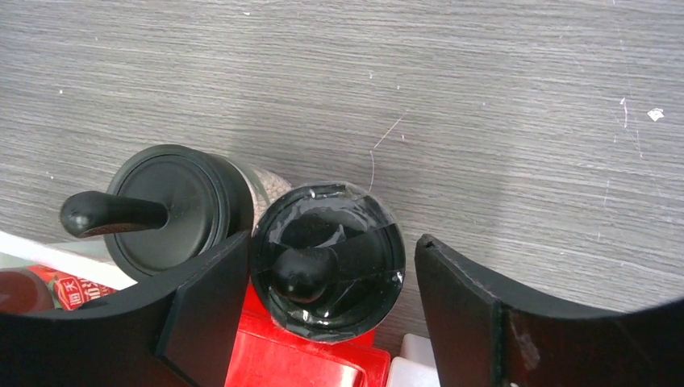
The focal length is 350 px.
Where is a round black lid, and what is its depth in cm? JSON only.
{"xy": [328, 257], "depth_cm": 12.2}
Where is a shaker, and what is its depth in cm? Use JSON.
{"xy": [189, 197], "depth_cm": 14.2}
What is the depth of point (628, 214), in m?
0.212
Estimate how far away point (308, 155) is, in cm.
25.0
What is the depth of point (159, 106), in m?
0.273
